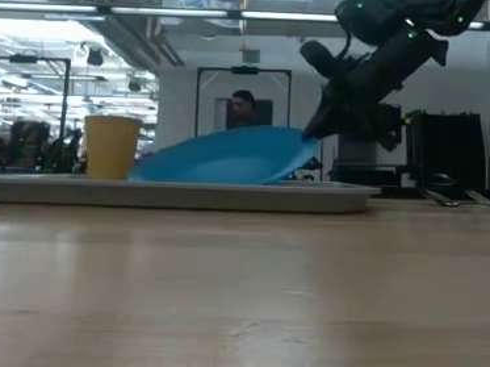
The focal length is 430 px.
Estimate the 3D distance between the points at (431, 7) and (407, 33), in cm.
4.4
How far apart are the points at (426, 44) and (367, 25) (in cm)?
8.4
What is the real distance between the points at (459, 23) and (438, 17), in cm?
2.9
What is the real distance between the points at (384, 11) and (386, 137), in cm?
17.0
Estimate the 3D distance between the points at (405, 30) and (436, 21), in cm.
4.0
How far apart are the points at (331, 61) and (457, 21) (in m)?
0.16
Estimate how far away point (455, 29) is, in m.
0.55
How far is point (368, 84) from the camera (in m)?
0.56
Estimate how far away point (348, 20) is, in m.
0.61
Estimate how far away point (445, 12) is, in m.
0.52
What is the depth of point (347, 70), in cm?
59.3
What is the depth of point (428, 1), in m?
0.52
